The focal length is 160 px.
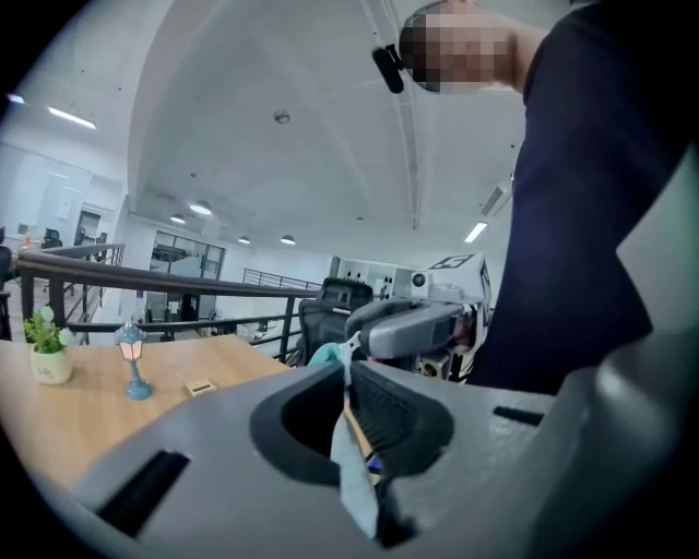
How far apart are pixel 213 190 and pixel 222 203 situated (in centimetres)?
77.6

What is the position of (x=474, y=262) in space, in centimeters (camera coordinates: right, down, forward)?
(14.4, -1.8, 16.0)

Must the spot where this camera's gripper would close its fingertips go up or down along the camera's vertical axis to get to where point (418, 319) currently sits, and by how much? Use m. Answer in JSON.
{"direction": "up", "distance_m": 0.023}

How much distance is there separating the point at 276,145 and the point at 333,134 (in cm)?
106.5

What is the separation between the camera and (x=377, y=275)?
209.29 inches

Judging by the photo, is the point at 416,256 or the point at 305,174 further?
the point at 416,256

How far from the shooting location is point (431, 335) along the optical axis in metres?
0.115

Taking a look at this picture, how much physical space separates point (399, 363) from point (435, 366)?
4.1cm

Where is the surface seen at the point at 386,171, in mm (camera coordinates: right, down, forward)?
(734, -2049, 2781)

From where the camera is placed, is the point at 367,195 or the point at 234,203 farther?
the point at 234,203

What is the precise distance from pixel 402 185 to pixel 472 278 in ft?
11.957

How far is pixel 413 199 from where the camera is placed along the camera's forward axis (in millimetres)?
3323

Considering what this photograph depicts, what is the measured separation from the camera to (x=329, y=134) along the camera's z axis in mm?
2102

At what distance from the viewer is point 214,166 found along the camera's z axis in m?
2.642

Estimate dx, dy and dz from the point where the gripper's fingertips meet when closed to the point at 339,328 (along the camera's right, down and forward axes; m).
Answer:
(-0.056, 0.225, 0.792)

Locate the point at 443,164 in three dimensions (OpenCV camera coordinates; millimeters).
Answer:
(1657, -1976, 2255)

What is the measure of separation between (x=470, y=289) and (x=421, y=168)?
3273mm

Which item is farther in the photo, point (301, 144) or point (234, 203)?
point (234, 203)

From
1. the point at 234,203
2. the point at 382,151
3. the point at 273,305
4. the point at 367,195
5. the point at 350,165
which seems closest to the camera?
the point at 382,151

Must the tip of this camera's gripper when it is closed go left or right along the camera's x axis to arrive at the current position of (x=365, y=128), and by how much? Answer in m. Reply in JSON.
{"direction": "right", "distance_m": 0.255}

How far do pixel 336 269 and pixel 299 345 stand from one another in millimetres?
4460

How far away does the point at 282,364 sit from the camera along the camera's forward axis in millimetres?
621

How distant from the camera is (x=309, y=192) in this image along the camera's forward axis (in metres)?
3.725

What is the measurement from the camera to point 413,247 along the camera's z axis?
5.155 meters

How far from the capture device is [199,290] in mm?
644

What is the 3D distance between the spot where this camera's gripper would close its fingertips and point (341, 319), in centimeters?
79.3

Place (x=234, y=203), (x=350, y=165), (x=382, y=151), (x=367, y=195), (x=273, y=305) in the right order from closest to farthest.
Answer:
(x=382, y=151) → (x=350, y=165) → (x=367, y=195) → (x=234, y=203) → (x=273, y=305)
